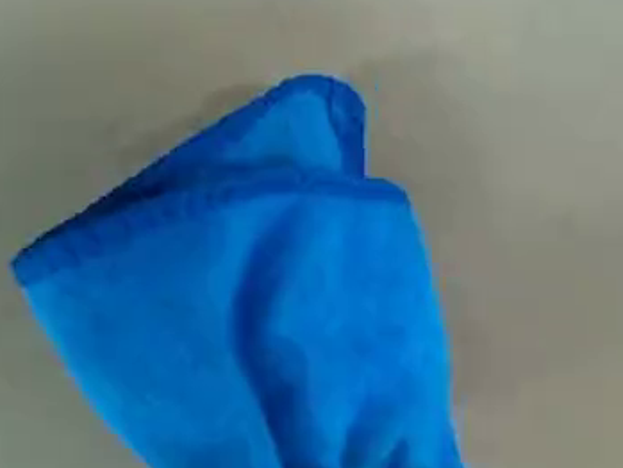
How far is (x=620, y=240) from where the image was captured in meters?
0.217

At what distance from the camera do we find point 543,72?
0.652ft

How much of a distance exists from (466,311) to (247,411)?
119 mm

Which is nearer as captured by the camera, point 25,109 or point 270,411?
point 270,411

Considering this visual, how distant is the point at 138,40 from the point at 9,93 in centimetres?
4.0

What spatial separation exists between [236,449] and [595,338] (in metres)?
0.154

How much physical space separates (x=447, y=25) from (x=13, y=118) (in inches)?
4.89

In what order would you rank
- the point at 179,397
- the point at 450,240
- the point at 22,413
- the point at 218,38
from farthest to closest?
the point at 22,413
the point at 450,240
the point at 218,38
the point at 179,397

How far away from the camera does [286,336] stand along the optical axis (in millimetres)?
129

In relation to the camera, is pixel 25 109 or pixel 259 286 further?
pixel 25 109

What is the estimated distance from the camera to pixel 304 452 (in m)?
0.125

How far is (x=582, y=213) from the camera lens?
0.700 ft

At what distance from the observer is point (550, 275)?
22.1cm

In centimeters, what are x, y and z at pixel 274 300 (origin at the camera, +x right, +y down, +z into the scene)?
(-0.7, 1.3, 12.9)

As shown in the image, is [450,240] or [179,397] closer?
[179,397]

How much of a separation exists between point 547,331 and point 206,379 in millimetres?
143

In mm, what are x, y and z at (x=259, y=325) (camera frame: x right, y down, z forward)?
(-10, 17, 128)

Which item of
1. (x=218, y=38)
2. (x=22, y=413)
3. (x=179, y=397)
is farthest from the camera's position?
(x=22, y=413)

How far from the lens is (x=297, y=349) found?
12.9 cm

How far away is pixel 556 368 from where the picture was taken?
0.233 m

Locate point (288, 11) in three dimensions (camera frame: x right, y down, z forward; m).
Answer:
(-0.006, -0.060, 0.193)

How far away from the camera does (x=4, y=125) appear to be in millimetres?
204

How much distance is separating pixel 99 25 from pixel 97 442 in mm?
139
